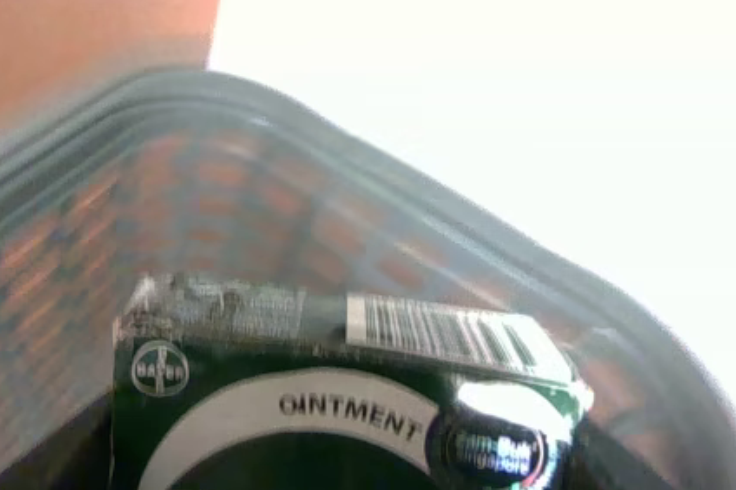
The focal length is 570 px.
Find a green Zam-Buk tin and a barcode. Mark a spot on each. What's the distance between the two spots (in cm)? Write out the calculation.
Green Zam-Buk tin: pixel (351, 412), depth: about 7.1 cm
Barcode: pixel (459, 334), depth: about 7.7 cm
Difference in the image plane: about 1.7 cm
Depth difference = 7.7 - 7.1 = 0.6 cm
Total distance = sqrt(difference in the image plane^2 + depth difference^2) = sqrt(1.7^2 + 0.6^2) = 1.8 cm
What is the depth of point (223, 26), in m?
0.636
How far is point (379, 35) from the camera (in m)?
0.546
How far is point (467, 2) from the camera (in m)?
0.487
